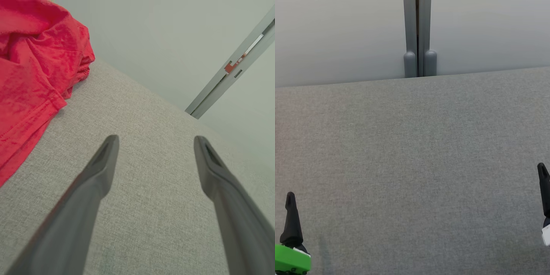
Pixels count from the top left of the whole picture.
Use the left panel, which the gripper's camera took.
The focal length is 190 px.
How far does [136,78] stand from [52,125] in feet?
1.864

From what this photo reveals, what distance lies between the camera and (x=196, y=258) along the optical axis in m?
0.209

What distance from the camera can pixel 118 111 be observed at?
31.3 cm

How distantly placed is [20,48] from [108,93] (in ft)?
0.495

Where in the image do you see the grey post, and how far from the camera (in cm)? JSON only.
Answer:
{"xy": [210, 92], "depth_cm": 72.1}

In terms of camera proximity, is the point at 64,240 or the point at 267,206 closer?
the point at 64,240

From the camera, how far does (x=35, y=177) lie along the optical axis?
0.188 meters

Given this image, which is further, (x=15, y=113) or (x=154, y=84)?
(x=154, y=84)

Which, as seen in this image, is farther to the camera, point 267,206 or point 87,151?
point 267,206

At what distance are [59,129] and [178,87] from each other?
0.592 meters

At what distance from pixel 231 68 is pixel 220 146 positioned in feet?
1.285

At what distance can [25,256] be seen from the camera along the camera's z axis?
0.053m

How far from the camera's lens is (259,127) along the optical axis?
0.758 metres

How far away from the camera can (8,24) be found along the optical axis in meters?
0.203

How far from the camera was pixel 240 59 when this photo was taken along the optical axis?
62.7 centimetres

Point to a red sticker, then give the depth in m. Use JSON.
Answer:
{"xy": [230, 67], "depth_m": 0.648}

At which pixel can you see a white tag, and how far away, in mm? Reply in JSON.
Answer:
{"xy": [257, 39], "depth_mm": 583}

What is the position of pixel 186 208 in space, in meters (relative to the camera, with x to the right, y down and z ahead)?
(0.066, 0.095, 0.245)

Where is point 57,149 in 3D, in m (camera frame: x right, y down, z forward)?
(-0.090, 0.013, 0.216)

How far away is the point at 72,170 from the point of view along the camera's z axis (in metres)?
0.209
